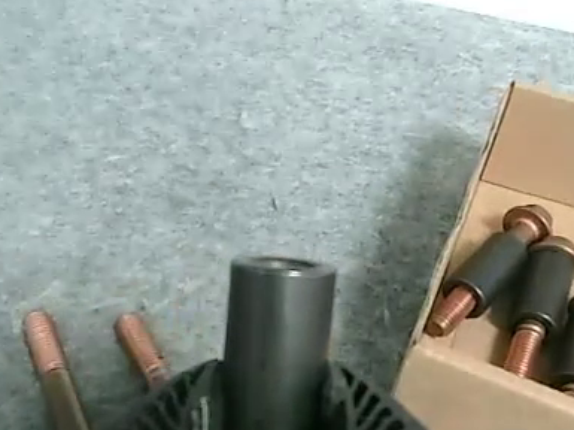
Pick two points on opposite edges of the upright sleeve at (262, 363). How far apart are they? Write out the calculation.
True size ≈ 1.9 cm
Opposite edges: (224, 361), (327, 369)
Apparent size = sqrt((327 - 224)^2 + (369 - 361)^2) = 103 px
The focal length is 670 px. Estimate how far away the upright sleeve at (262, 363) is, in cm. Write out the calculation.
Depth = focal length * true size / apparent size = 670 * 1.9 / 103 = 12.4 cm
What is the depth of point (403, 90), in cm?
35.8
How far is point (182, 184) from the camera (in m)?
0.286
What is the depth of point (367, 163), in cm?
31.0
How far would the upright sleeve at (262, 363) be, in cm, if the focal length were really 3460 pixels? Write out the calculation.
Depth = focal length * true size / apparent size = 3460 * 1.9 / 103 = 63.8 cm
